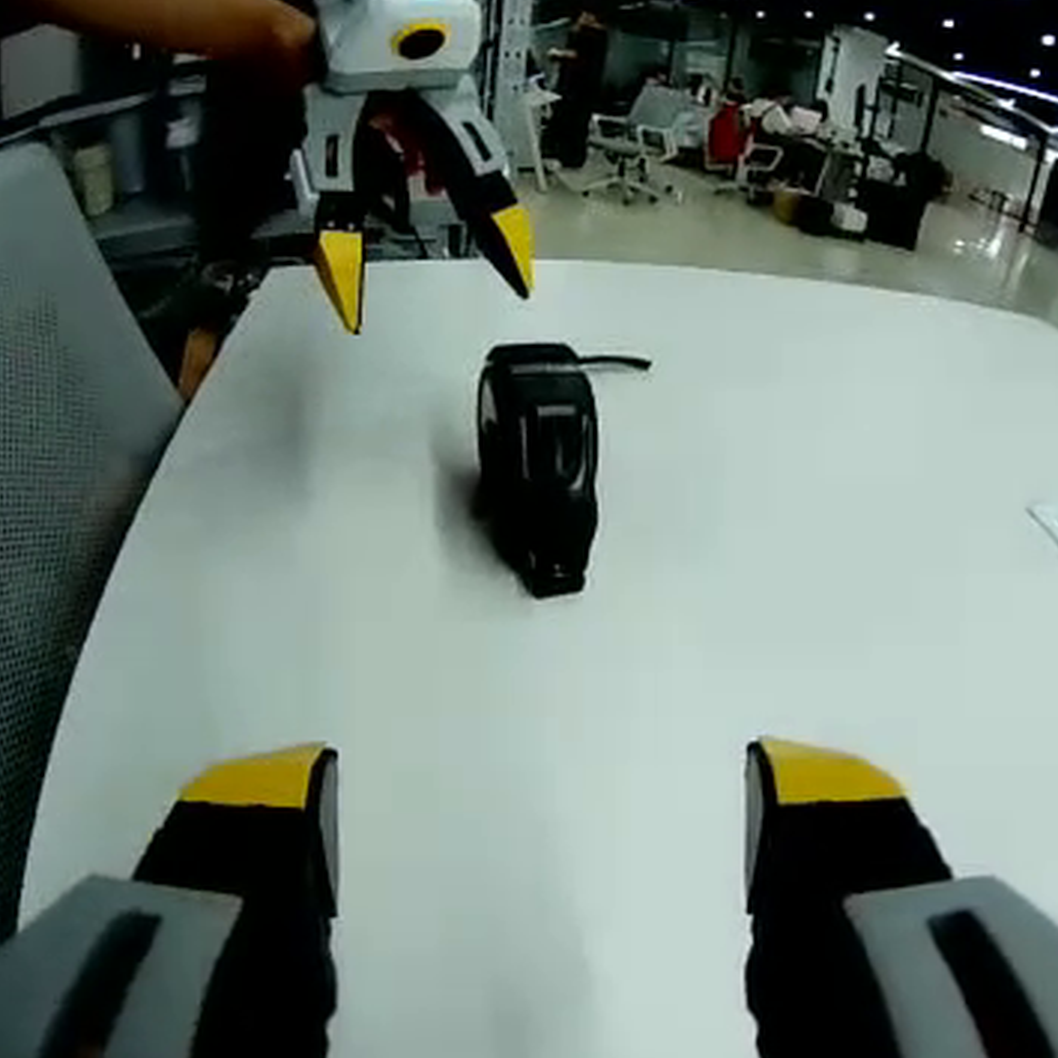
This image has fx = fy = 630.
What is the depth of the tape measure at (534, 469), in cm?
28.3
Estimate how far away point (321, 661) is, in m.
0.233
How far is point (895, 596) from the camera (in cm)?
28.9
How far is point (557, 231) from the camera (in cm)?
353.0
